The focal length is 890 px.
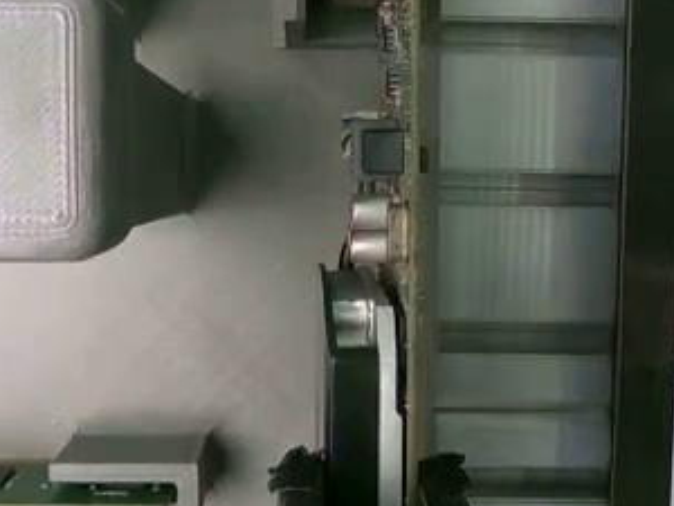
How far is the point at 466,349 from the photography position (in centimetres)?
24.1

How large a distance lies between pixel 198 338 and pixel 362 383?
97mm

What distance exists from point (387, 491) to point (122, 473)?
89 millimetres

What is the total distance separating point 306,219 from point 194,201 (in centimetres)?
3.0

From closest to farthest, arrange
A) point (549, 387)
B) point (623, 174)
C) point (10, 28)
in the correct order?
point (10, 28) < point (623, 174) < point (549, 387)

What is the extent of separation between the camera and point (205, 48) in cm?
22.6

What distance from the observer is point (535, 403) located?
24.2 centimetres

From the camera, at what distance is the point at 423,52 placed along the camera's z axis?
0.758ft

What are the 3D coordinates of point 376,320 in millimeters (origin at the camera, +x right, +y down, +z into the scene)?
(6, 11, 149)

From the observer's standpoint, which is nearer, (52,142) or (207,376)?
(52,142)

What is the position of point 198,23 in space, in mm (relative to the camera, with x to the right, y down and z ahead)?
(-36, -59, 225)

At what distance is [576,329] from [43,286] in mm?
142

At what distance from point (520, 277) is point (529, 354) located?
2.1cm

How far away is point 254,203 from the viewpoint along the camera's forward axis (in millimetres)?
231

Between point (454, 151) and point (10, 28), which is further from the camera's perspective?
point (454, 151)

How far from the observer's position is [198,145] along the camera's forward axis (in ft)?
0.744

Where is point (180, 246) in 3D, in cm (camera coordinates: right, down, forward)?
(-4.1, -0.2, 23.1)

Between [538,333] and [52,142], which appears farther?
[538,333]

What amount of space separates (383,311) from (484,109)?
0.104 metres

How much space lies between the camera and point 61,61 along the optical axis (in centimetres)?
8.7

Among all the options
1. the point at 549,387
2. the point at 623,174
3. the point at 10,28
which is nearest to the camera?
the point at 10,28

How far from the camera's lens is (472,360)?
0.241 meters

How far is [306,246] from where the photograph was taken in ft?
0.763
